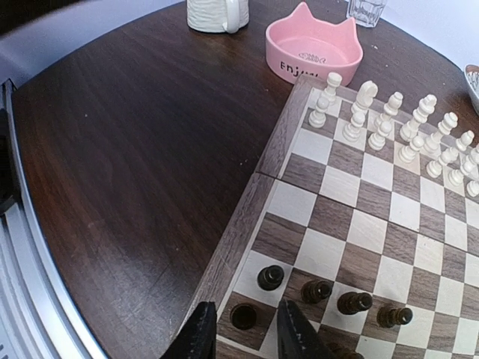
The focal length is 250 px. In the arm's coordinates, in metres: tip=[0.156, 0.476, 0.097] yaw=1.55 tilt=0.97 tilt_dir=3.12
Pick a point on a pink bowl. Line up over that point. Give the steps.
Pink bowl: at (304, 44)
Where the gripper would land: (247, 315)
Offset right in the picture: about 0.087 m
Offset up in the picture: about 0.328 m
Picture right, in the arm's axes = (cos(yaw), sin(yaw)) = (cos(1.55), sin(1.55)) = (0.021, 1.000)
Picture up, in the arm's axes = (-sin(yaw), cos(yaw)) = (-1.000, 0.021)
Move = offset right * picture right + offset up * picture up = 0.087 * (0.021, 1.000) + 0.328 * (-1.000, 0.021) = (-0.326, 0.094) m
Target = tip + move = (0.156, 0.476) + (-0.326, 0.094) = (-0.170, 0.570) m
Length of the move = sqrt((-0.326)^2 + 0.094^2) = 0.339 m
Lined up before the move (within 0.02 m)? 0.339 >= 0.02, so no
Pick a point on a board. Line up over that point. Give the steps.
Board: at (331, 209)
Where the gripper would land: (247, 315)
Offset right in the picture: about 0.063 m
Offset up in the picture: about 0.071 m
Picture right, in the arm's axes = (cos(yaw), sin(yaw)) = (cos(1.55), sin(1.55)) = (0.021, 1.000)
Picture up, in the arm's axes = (-sin(yaw), cos(yaw)) = (-1.000, 0.021)
Move = offset right * picture right + offset up * picture up = 0.063 * (0.021, 1.000) + 0.071 * (-1.000, 0.021) = (-0.070, 0.064) m
Target = tip + move = (0.156, 0.476) + (-0.070, 0.064) = (0.086, 0.540) m
Length of the move = sqrt((-0.070)^2 + 0.064^2) = 0.095 m
Lined up before the move (within 0.02 m)? 0.095 >= 0.02, so no
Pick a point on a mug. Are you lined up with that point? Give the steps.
Mug: at (206, 15)
Where the gripper would land: (247, 315)
Offset right in the picture: about -0.054 m
Offset up in the picture: about 0.369 m
Picture right, in the arm's axes = (cos(yaw), sin(yaw)) = (cos(1.55), sin(1.55)) = (0.021, 1.000)
Picture up, in the arm's axes = (-sin(yaw), cos(yaw)) = (-1.000, 0.021)
Move = offset right * picture right + offset up * picture up = -0.054 * (0.021, 1.000) + 0.369 * (-1.000, 0.021) = (-0.370, -0.046) m
Target = tip + move = (0.156, 0.476) + (-0.370, -0.046) = (-0.214, 0.430) m
Length of the move = sqrt((-0.370)^2 + (-0.046)^2) = 0.373 m
Lined up (within 0.02 m)? 0.373 >= 0.02, so no
